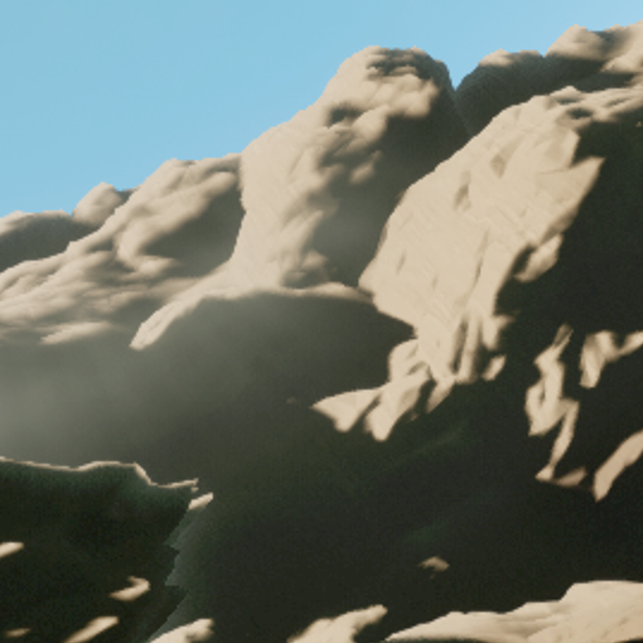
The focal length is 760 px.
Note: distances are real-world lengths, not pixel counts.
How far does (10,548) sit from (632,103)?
190 feet

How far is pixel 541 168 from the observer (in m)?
56.9

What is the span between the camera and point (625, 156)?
56571 mm

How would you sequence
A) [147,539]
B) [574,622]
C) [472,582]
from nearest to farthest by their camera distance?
[147,539]
[574,622]
[472,582]

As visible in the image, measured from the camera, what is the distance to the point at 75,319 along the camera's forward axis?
7910cm

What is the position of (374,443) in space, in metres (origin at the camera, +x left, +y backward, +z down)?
(-4.15, -55.62, 8.98)

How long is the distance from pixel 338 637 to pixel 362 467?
15.9m

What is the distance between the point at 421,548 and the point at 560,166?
29.8m

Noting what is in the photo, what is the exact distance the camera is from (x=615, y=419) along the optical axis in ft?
167

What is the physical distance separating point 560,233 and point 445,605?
1059 inches

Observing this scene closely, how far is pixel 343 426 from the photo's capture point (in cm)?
5708

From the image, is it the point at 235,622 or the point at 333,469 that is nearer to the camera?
the point at 235,622

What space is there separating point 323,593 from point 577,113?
137 ft

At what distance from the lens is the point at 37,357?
71.3 m

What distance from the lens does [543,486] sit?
49.2m

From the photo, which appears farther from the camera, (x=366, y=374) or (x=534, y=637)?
(x=366, y=374)

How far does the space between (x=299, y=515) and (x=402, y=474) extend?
7.99 m

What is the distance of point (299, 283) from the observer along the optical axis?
238 feet

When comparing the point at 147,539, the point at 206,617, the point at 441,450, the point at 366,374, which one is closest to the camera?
the point at 147,539

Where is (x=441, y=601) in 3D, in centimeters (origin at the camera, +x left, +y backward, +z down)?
(-745, -4520, 1712)

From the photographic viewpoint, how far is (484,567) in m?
45.7

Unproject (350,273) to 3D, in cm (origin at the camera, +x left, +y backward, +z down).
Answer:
(-323, -7322, -438)
